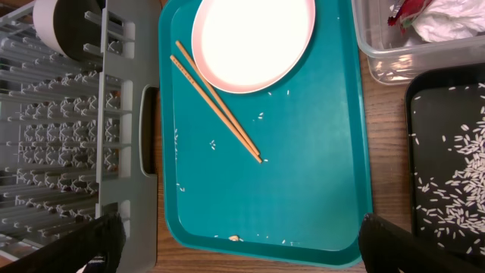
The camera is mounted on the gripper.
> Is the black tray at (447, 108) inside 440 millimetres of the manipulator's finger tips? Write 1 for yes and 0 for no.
1
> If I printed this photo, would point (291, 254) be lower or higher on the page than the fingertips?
lower
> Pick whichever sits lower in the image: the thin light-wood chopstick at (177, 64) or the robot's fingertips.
the robot's fingertips
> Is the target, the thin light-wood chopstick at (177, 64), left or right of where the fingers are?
left
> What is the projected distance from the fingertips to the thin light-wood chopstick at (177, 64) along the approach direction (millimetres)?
353
